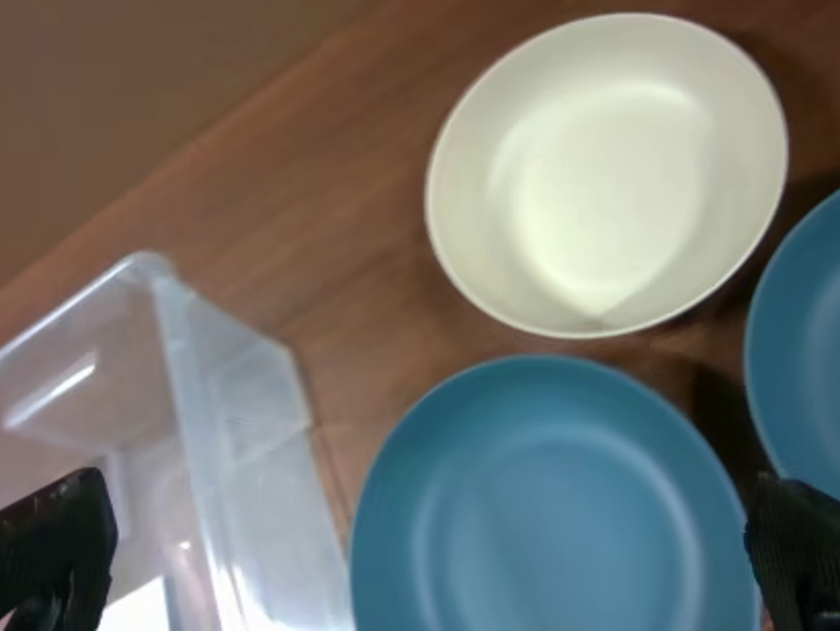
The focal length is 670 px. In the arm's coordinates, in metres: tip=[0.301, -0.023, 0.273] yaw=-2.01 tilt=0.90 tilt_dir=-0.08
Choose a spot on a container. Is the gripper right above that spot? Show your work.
Container: at (140, 388)
Spot straight below the gripper: (671, 527)
Gap right in the picture ~ -0.339 m
Gap up in the picture ~ 0.087 m
Picture right, in the arm's axes = (cos(yaw), sin(yaw)) = (cos(-2.01), sin(-2.01)) = (-0.425, -0.905)
Picture up, in the arm's axes = (-sin(yaw), cos(yaw)) = (0.905, -0.425)
Move = gap right * picture right + gap up * picture up = -0.339 * (-0.425, -0.905) + 0.087 * (0.905, -0.425) = (0.223, 0.270) m
New position = tip + move = (0.301, -0.023) + (0.223, 0.270) = (0.524, 0.247) m
Distance to move = sqrt(0.223**2 + 0.270**2) = 0.350 m
Lined up (within 0.02 m)? 0.350 >= 0.02, so no
